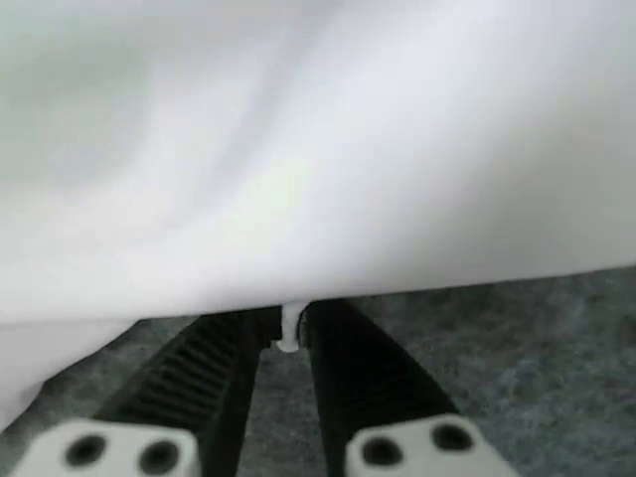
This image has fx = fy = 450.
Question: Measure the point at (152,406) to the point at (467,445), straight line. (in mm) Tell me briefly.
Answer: The straight-line distance between the point at (152,406) and the point at (467,445) is 56 mm.

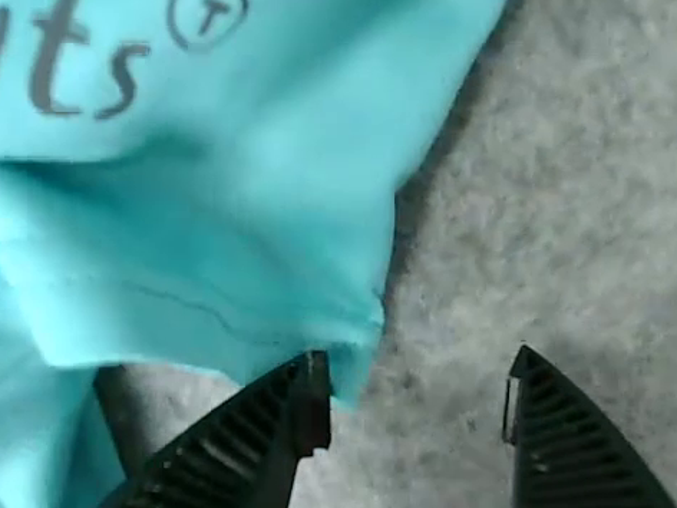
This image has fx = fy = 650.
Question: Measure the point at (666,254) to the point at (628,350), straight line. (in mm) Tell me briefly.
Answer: The straight-line distance between the point at (666,254) and the point at (628,350) is 22 mm.

